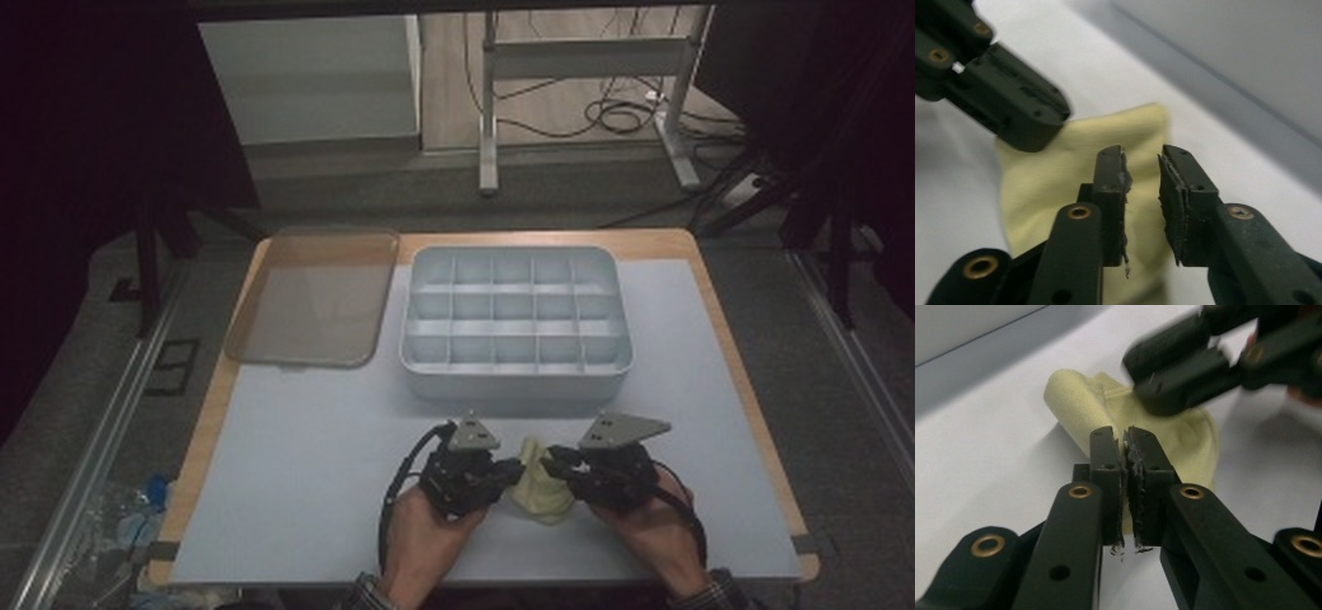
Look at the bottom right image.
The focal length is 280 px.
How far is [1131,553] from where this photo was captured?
0.442 feet

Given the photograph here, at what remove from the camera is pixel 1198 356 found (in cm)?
12.0

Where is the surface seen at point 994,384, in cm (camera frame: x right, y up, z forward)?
(-7.3, 4.3, 15.8)

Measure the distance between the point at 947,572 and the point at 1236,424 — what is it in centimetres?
19.6

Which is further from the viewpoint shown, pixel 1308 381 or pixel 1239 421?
pixel 1239 421

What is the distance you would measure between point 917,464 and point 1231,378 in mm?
147

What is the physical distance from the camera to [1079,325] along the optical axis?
0.664ft

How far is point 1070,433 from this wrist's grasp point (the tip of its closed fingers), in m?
0.020

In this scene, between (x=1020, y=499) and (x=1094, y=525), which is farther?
(x=1020, y=499)

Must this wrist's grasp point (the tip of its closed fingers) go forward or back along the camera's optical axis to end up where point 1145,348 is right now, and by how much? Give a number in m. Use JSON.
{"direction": "forward", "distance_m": 0.022}

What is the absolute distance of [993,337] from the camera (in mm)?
174

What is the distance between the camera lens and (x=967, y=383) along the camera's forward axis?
0.153 metres

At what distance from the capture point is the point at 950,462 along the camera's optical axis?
0.425 ft

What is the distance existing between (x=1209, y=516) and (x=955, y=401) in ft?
0.471

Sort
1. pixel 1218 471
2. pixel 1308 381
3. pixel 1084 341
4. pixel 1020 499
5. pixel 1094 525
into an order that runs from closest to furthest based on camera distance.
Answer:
pixel 1094 525 < pixel 1308 381 < pixel 1020 499 < pixel 1218 471 < pixel 1084 341

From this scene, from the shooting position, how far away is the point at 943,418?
0.139m

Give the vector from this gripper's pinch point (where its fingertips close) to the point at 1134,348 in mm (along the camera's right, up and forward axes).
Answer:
(9, 47, 24)

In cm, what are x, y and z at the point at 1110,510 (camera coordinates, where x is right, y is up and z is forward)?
(-0.3, -1.6, 8.2)

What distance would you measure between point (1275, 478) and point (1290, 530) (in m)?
0.139

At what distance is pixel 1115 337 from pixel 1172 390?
4.46 inches

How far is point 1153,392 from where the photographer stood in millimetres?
118

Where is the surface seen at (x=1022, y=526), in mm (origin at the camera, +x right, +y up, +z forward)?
(-45, -32, 126)

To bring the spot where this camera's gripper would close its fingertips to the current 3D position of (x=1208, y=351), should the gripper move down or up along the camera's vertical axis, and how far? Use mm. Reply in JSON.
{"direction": "up", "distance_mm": 40}

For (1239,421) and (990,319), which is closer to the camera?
(990,319)

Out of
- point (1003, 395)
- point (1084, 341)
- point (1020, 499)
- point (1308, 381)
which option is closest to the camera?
point (1308, 381)

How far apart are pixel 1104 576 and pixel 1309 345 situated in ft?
0.402

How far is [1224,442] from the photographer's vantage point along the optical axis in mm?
189
